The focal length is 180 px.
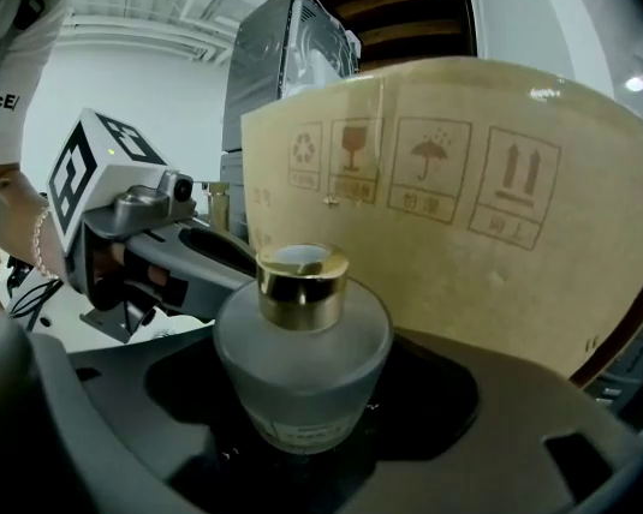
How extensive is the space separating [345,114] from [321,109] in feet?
0.10

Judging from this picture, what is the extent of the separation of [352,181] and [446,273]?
10.6 cm

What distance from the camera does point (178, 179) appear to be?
0.10 metres

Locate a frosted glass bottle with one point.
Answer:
[301, 356]

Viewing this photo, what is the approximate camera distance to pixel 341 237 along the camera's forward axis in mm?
179

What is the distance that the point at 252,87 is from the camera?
557 millimetres

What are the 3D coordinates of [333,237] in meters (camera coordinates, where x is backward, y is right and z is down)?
(-0.186, 0.012, -0.020)

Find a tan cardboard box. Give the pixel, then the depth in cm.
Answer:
(463, 201), 10.2 cm

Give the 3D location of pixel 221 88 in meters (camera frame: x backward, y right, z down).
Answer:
(-1.555, -1.254, -2.146)

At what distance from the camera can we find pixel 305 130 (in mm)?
160

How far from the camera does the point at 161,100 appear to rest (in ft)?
3.71

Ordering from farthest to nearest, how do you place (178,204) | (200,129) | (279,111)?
(200,129)
(279,111)
(178,204)

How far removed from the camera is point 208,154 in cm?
182.7

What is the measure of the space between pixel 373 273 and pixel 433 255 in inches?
2.26

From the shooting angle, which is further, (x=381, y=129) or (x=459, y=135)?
(x=381, y=129)

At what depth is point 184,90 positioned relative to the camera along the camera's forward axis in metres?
1.26

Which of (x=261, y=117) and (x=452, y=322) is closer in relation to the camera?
(x=452, y=322)

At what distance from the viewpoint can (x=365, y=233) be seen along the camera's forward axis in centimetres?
16.0

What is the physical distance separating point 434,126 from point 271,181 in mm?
197
